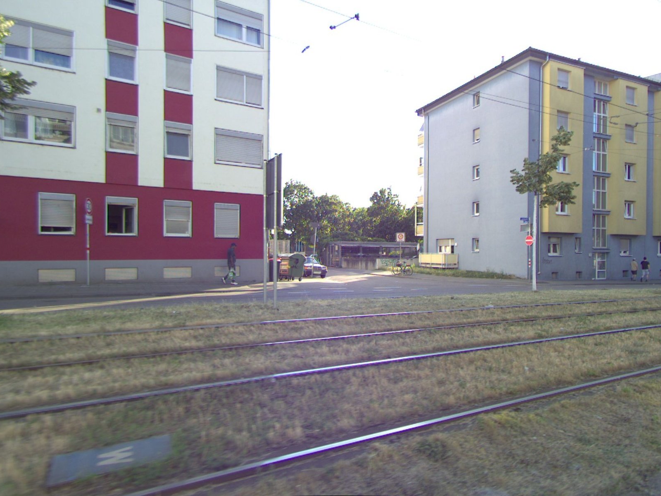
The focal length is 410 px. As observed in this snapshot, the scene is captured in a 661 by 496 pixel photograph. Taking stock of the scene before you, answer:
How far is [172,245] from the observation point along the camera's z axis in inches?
696

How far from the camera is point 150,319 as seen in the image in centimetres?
675

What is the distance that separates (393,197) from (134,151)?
1927 inches

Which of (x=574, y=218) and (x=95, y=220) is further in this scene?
(x=574, y=218)

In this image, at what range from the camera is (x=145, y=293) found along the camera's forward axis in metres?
13.4

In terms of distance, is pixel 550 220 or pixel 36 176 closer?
pixel 36 176

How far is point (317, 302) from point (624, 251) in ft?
105

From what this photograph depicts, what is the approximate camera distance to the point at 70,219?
52.3ft

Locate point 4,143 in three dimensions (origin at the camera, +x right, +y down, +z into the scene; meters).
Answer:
(-11.63, -3.57, 14.93)

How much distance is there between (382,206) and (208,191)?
46.5 m

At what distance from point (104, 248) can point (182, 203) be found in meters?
3.48

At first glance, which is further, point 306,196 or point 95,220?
point 306,196

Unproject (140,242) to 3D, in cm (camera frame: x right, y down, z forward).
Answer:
(-785, -22, 1710)

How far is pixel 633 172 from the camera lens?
30767mm

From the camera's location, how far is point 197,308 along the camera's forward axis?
27.4 ft

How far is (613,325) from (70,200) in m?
17.7

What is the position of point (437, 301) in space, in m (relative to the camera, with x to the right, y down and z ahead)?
(2.72, 1.30, 10.20)

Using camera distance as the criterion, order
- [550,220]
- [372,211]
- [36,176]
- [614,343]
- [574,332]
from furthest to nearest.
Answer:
[372,211] → [550,220] → [36,176] → [574,332] → [614,343]

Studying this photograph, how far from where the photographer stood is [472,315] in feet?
26.4

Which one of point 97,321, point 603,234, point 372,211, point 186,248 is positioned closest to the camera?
point 97,321

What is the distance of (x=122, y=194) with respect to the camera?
1679cm

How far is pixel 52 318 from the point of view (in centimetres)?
705

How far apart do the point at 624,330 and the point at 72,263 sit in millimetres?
17521
